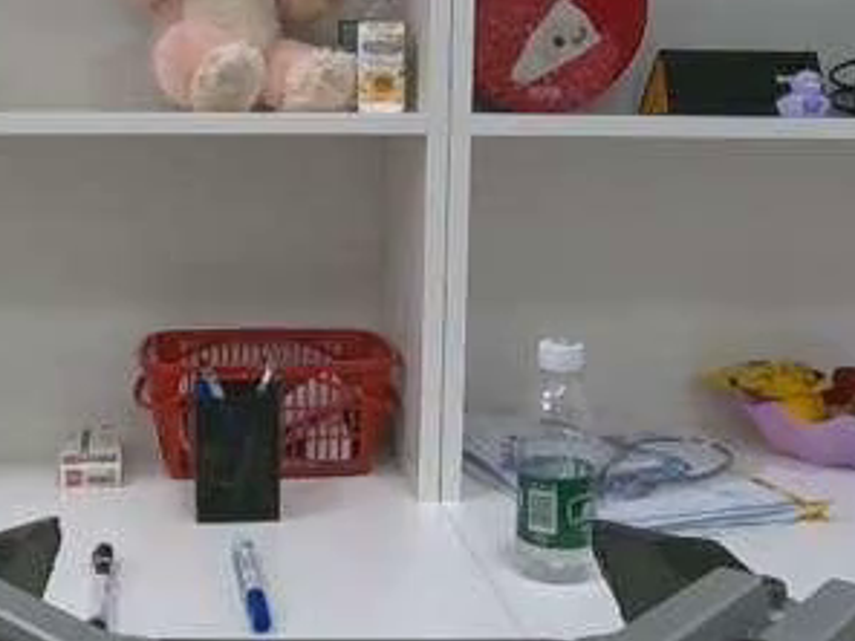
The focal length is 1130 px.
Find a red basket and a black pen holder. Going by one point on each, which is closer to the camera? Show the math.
Red basket: pixel (333, 376), depth ≈ 106.0 cm
Black pen holder: pixel (238, 425), depth ≈ 95.2 cm
Depths: 95.2 < 106.0
Closer: black pen holder
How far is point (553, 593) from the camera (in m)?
0.824
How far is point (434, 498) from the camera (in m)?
1.019
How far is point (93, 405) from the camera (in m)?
1.228
